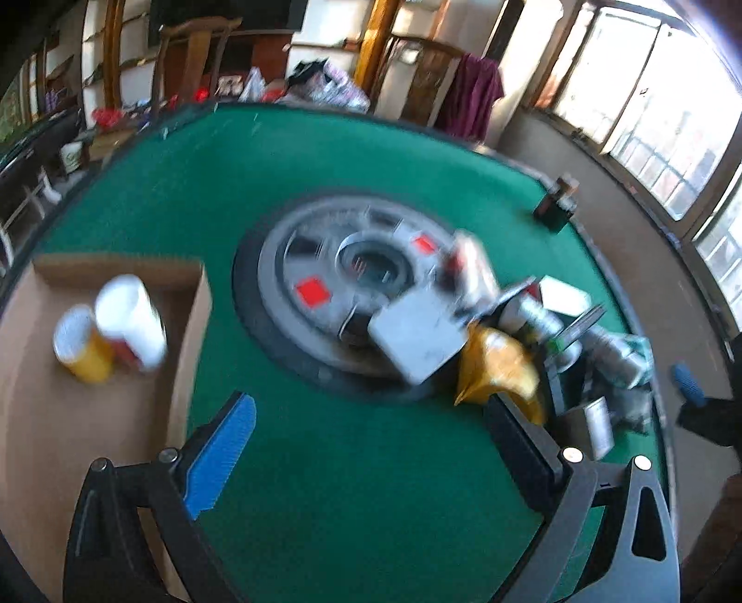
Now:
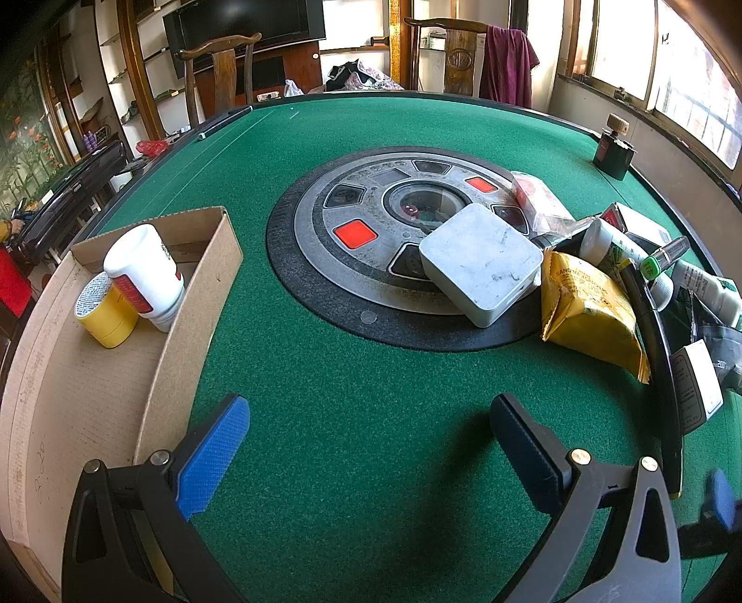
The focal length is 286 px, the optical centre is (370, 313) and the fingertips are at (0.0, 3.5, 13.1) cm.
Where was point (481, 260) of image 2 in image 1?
[417, 338]
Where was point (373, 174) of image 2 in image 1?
[330, 222]
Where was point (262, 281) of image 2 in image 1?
[232, 331]
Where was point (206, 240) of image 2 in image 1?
[185, 295]
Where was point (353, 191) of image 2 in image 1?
[312, 241]
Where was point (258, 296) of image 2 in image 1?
[229, 346]
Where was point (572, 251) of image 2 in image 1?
[492, 320]
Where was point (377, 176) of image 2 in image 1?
[334, 225]
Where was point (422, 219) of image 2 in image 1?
[369, 277]
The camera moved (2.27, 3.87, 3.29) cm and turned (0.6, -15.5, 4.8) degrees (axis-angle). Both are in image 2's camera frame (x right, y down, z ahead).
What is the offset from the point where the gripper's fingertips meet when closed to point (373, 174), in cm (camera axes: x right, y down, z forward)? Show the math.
Same point in image 1: (330, 222)
Lens distortion: too large to triangulate
Depth by eye: about 22.2 cm
Right of the camera: about 0.3 cm
Down from the camera: about -11.8 cm
Offset = (right, down, depth) - fingertips = (0.3, -11.8, 22.2) - (0.0, 3.5, 13.1) = (0.3, -15.3, 9.1) cm
Is that point where the fingertips would close? no
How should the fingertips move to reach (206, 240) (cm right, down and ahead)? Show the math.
Same point in image 1: (185, 295)
Lens distortion: too large to triangulate
Depth by eye: about 15.9 cm
Right of the camera: about -10.6 cm
Down from the camera: about -4.8 cm
Offset = (right, down, depth) - fingertips = (-10.6, -4.8, 15.9) - (0.0, 3.5, 13.1) = (-10.6, -8.3, 2.8) cm
Is that point where the fingertips would close? no
